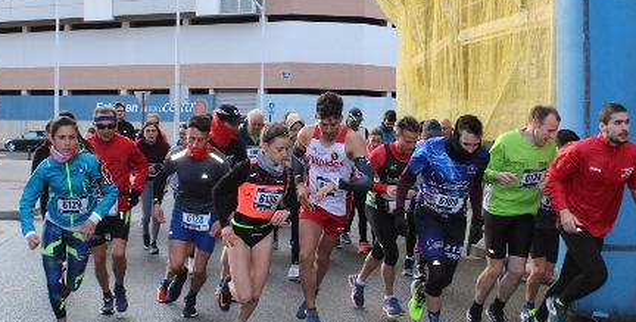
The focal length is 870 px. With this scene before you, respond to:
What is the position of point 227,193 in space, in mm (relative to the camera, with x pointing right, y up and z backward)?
(-684, -245, -6621)

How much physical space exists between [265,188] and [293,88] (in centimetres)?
4323

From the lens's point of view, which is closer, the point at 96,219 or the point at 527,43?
the point at 96,219

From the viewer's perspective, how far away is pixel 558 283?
22.2 ft

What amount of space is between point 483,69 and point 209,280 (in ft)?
25.8

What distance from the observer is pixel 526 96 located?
13.6 metres

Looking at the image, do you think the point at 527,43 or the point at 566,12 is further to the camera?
the point at 527,43

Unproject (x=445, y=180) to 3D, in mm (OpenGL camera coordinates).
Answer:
(984, -148, -6735)

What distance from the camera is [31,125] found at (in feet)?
190

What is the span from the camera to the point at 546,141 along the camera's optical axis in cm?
709

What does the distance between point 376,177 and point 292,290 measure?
1496 mm

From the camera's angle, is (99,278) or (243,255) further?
(99,278)

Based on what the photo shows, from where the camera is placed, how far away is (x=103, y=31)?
54343mm

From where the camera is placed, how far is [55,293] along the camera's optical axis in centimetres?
651

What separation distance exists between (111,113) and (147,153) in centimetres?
369

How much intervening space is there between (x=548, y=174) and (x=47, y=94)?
54238 mm

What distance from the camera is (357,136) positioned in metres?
7.12

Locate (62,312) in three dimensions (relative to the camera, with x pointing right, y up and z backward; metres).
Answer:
(-1.88, -1.12, -6.49)

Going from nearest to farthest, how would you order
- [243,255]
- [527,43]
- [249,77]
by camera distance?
[243,255]
[527,43]
[249,77]

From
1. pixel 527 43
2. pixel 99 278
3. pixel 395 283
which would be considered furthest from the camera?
pixel 527 43

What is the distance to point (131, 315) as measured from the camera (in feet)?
25.6

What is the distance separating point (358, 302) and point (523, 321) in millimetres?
1927

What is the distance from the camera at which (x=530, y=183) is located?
6.87 m
